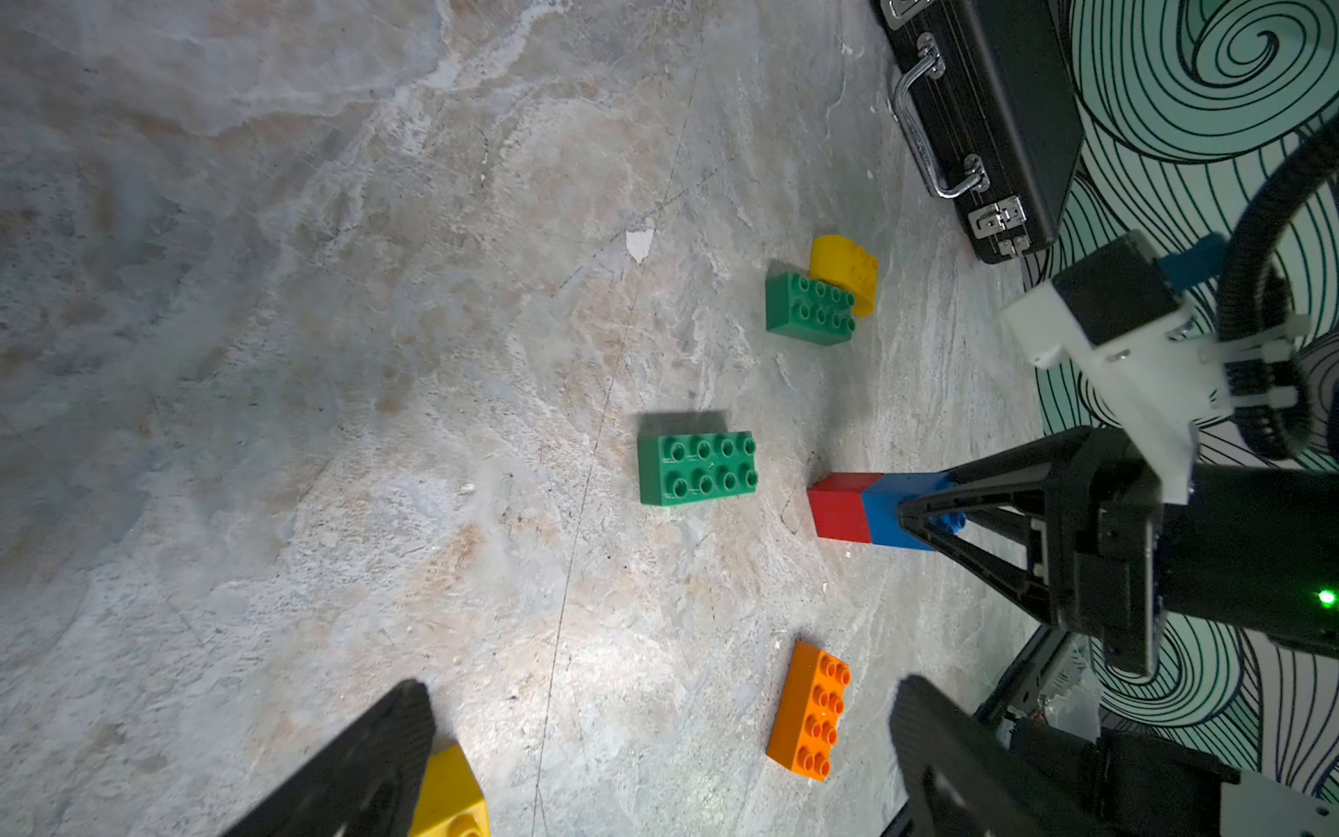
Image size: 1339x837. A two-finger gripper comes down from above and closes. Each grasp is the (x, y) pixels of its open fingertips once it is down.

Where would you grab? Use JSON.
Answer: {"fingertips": [[766, 272], [838, 349]]}

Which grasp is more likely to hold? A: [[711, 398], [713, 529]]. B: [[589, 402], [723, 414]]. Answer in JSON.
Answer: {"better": "A", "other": "slips"}

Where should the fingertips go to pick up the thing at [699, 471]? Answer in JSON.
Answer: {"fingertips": [[691, 414], [697, 519]]}

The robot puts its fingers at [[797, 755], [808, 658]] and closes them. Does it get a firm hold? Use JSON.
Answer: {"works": false, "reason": "too_narrow"}

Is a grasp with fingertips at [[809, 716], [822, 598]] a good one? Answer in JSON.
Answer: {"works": false, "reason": "finger_hits_object"}

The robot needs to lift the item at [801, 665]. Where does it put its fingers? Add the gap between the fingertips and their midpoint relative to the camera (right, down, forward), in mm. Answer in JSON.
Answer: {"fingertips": [[779, 789], [806, 624]], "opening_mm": 88, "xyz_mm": [81, 157, 287]}

